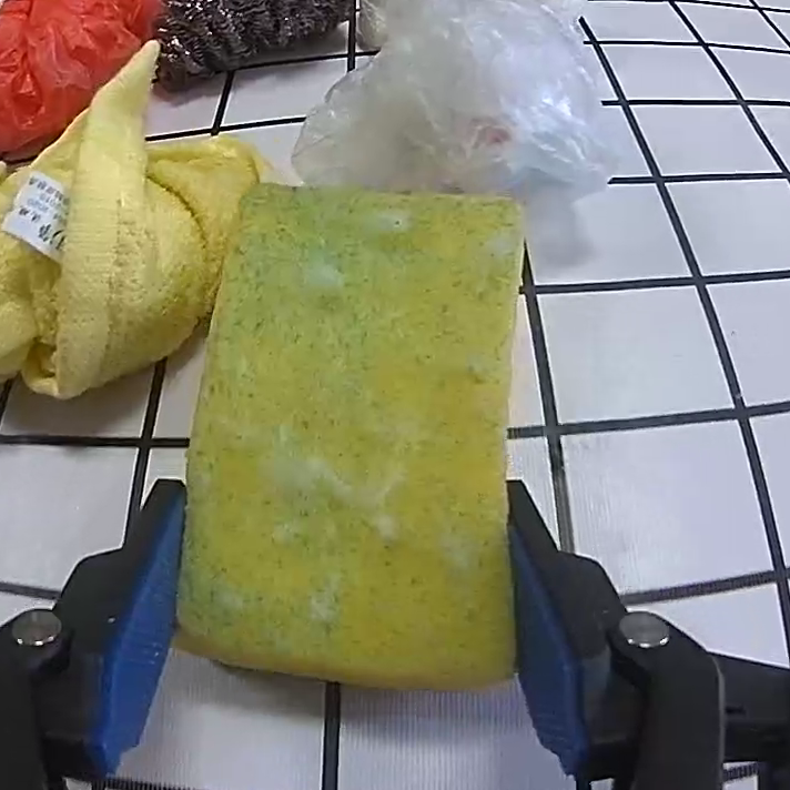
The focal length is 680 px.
- How far from the camera would you say the yellow sponge near (348, 435) is? Measure in cm.
- Roughly 11 centimeters
- Can the hand, opened 7.9 centimeters, get around the yellow sponge near (348, 435)? Return a boolean.
- True
